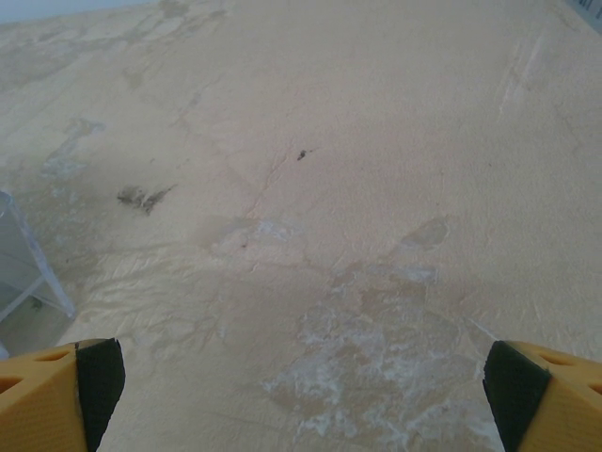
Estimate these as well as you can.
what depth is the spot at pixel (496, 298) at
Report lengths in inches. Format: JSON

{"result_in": 6.3}

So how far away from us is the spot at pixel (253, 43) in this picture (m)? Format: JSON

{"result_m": 0.307}

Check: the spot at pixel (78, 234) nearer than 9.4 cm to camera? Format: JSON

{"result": false}

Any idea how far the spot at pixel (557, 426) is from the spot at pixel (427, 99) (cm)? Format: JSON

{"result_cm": 21.3}

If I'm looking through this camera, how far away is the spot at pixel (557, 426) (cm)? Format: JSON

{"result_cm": 6.9}

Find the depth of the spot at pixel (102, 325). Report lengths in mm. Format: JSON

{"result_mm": 174}

